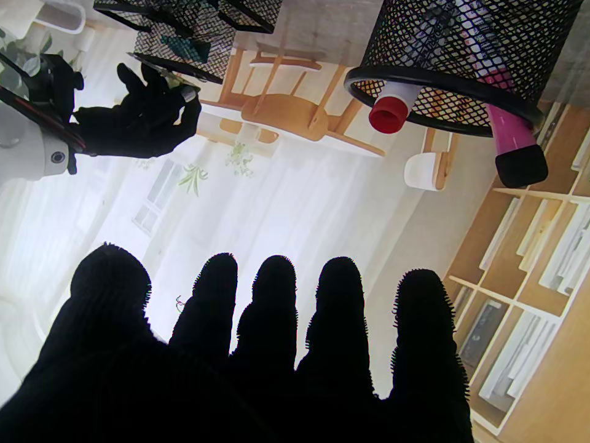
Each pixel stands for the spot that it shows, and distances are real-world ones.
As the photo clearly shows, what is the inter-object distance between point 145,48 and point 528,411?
56.3 cm

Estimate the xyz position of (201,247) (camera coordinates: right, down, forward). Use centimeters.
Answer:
(-16.0, 4.4, 55.9)

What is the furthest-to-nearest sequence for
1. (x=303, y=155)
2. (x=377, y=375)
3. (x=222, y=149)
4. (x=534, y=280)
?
(x=222, y=149) > (x=303, y=155) > (x=377, y=375) > (x=534, y=280)

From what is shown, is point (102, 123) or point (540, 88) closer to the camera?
point (540, 88)

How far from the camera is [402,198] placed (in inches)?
17.46

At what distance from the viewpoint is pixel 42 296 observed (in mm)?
764

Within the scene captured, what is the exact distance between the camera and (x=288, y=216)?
50.2 cm

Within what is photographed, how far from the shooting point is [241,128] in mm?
577

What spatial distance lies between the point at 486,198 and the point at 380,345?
0.695 feet

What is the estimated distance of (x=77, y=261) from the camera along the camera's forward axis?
740 millimetres

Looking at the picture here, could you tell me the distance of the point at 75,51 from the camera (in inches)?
34.35

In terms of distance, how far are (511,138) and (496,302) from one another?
28.9cm

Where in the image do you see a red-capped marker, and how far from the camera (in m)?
[390,109], 0.139 m

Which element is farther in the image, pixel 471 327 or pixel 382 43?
pixel 471 327

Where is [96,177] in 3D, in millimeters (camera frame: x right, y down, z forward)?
(-483, -107, 772)

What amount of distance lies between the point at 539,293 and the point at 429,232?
122 millimetres

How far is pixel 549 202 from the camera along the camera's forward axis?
38.3 centimetres

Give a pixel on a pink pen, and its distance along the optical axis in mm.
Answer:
(509,139), 155 mm

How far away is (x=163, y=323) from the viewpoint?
1.864 feet
